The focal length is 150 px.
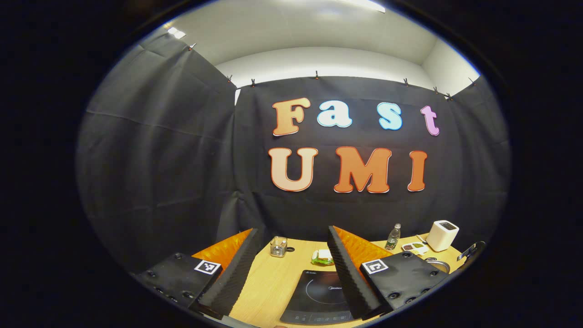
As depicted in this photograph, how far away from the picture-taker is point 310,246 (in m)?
0.732

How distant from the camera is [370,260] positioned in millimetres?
71

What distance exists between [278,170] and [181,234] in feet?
2.372

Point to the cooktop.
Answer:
(319,296)

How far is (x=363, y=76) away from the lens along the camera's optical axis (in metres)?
0.856

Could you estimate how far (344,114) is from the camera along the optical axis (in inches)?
32.20

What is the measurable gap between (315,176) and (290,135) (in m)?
0.330

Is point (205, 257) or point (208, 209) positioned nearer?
point (205, 257)

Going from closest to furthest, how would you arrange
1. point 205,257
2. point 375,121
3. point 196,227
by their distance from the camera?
point 205,257 → point 196,227 → point 375,121

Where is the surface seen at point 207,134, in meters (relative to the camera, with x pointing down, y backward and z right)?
(-0.204, -0.738, -0.492)

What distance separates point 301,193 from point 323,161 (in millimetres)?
259

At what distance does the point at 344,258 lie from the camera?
0.261 feet

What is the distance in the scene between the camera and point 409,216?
651 millimetres

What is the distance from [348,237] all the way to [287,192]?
2.622 ft

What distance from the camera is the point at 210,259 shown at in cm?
7.3

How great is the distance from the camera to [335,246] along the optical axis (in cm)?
10.5

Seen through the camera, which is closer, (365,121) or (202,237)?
(202,237)

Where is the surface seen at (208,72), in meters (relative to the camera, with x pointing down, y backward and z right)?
(-0.661, -0.626, -0.522)
